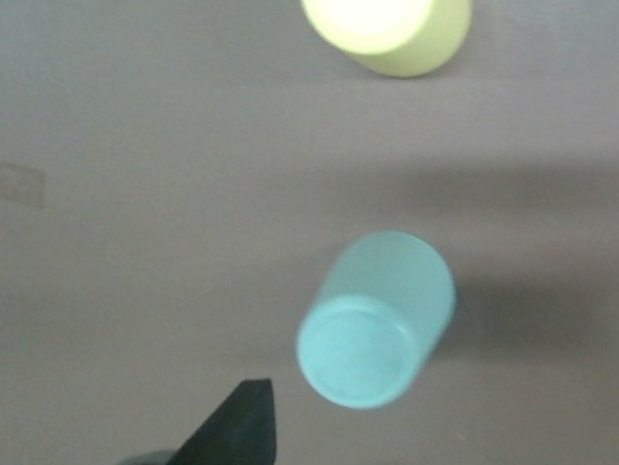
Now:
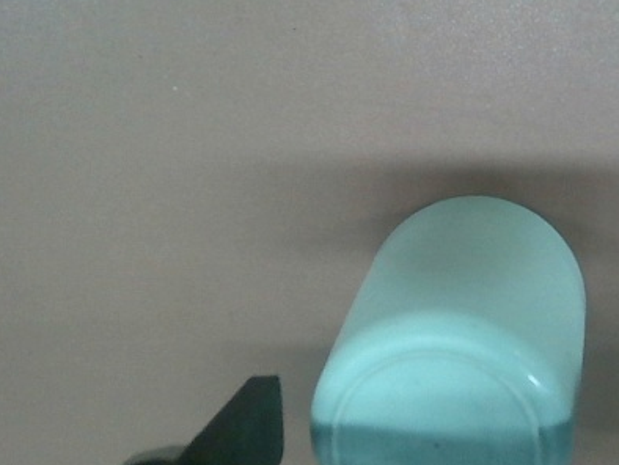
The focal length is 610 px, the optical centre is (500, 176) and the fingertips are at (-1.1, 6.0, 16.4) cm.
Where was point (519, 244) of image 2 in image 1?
[401, 256]
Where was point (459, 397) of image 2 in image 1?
[363, 333]
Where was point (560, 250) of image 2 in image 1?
[428, 256]
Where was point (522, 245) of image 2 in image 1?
[402, 256]
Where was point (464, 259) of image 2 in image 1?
[370, 268]
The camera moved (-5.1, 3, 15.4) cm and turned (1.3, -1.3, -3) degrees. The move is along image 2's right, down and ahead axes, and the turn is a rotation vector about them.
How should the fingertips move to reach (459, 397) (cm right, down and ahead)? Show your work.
Match in image 1: (363, 333)
Lens distortion: small
Without the rotation = (363, 333) rotated by (-1.3, 1.3, 3) degrees = (368, 340)
Shift in x = 368 - 459 = -91 px
Pixels from centre = 368 - 500 = -132 px
Depth = (focal length · move right - pixels from centre · move ahead) / shift = (610 · (-5.1) - (-132) · 15.4) / (-91) = (-3111 - (-2032.8)) / (-91) = -1078.2 / (-91) = 11.8 cm
Right of the camera = (x - centre x) · depth / focal length = (459 - 500) · 11.8 / 610 = -0.8 cm
Down from the camera = (y - centre y) · depth / focal length = (397 - 176) · 11.8 / 610 = 4.3 cm
From the fingertips = (right, down, depth) - fingertips = (-0.8, 4.3, 11.8) - (-1.1, 6.0, 16.4) = (0.3, -1.7, -4.6) cm
Would closing now pinch that exact spot? no
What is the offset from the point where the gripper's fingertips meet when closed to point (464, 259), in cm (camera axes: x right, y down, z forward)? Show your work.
Match in image 1: (370, 268)
Lens distortion: small
Without the rotation = (370, 268) rotated by (-1.3, 1.3, 3) degrees = (379, 275)
Shift in x = 379 - 464 = -85 px
Pixels from centre = 379 - 500 = -121 px
Depth = (focal length · move right - pixels from centre · move ahead) / shift = (610 · (-5.1) - (-121) · 15.4) / (-85) = (-3111 - (-1863.4)) / (-85) = -1247.6 / (-85) = 14.7 cm
Right of the camera = (x - centre x) · depth / focal length = (464 - 500) · 14.7 / 610 = -0.9 cm
Down from the camera = (y - centre y) · depth / focal length = (259 - 176) · 14.7 / 610 = 2.0 cm
From the fingertips = (right, down, depth) - fingertips = (-0.9, 2.0, 14.7) - (-1.1, 6.0, 16.4) = (0.2, -4.0, -1.7) cm
Would closing now pinch that exact spot? no
